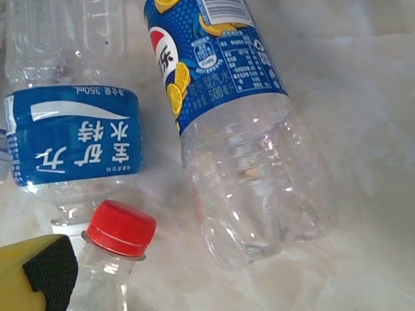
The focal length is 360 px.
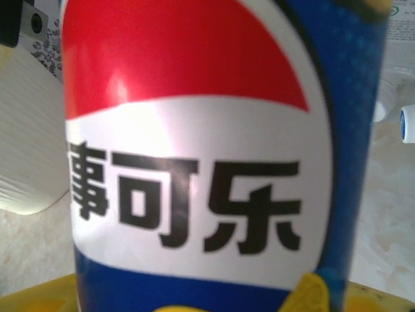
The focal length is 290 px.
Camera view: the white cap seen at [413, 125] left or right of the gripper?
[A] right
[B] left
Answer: [A] right
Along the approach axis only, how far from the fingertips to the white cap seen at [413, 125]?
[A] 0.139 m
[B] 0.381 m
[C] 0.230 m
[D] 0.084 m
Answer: [A] 0.139 m
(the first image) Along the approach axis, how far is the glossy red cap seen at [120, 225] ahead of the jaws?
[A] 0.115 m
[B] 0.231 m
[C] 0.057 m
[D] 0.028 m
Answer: [C] 0.057 m
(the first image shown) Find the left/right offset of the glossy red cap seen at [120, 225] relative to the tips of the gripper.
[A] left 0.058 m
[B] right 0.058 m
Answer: [A] left 0.058 m
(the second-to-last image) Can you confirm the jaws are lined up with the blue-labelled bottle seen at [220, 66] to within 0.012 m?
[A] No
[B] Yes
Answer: [A] No
